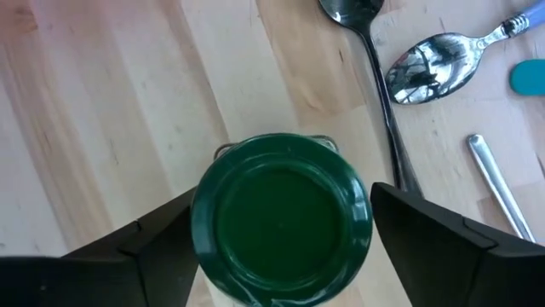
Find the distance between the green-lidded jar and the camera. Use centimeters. 7 cm
